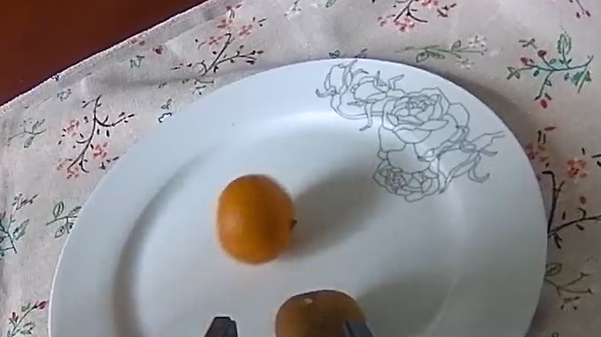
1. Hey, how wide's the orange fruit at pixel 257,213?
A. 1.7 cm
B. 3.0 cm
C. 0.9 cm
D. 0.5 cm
B. 3.0 cm
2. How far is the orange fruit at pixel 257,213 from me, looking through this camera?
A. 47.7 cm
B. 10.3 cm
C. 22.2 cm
C. 22.2 cm
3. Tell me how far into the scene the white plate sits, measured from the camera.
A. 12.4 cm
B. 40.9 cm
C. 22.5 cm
C. 22.5 cm
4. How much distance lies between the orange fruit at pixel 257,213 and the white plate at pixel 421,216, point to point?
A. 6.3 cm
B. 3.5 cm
A. 6.3 cm
